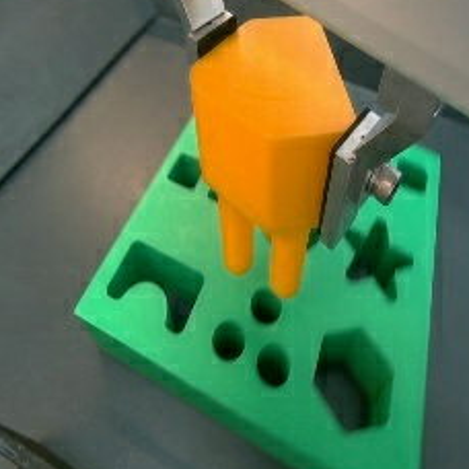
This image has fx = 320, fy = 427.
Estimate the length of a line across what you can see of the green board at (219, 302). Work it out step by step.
True size ~ 24.2 cm
Edge pixels: (87, 288), (429, 325)
Apparent size = sqrt((429 - 87)**2 + (325 - 288)**2) = 344 px
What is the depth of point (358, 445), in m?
0.189
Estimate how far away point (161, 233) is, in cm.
24.9
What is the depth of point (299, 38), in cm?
14.1
